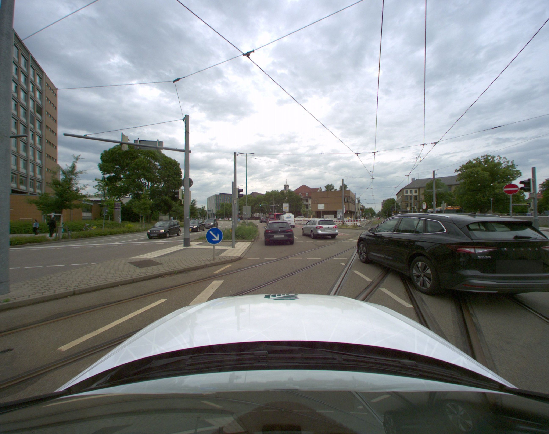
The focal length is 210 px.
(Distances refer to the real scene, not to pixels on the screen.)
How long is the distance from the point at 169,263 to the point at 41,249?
1203 cm

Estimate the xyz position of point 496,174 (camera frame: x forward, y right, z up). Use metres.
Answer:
(63.22, 67.05, 12.54)

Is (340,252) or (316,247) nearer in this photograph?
(340,252)

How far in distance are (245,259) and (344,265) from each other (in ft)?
12.0

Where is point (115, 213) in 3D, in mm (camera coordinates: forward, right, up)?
(32276, -25657, 347)

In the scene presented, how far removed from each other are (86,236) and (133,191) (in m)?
27.9

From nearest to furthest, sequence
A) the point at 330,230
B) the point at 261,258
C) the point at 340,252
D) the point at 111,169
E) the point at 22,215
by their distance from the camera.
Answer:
1. the point at 261,258
2. the point at 340,252
3. the point at 330,230
4. the point at 22,215
5. the point at 111,169

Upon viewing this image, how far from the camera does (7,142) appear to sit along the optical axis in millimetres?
4093

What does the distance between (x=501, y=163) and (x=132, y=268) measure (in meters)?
94.4

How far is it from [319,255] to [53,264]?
10.1 metres

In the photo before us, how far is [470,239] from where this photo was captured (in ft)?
11.0

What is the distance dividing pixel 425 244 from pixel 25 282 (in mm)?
8888

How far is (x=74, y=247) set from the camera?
12.9 metres

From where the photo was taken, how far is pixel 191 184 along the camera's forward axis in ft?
38.4

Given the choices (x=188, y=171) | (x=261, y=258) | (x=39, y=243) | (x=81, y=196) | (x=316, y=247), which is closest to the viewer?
(x=261, y=258)

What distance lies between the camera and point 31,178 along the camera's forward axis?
152ft

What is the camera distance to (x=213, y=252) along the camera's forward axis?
9693mm

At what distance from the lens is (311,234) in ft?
49.4

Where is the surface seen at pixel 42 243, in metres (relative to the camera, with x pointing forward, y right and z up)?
(15.74, -18.05, -2.08)

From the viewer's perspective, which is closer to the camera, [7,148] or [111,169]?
[7,148]

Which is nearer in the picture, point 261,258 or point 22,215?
point 261,258

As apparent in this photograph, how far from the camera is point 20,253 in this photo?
11080 millimetres

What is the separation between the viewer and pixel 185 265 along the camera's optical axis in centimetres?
630
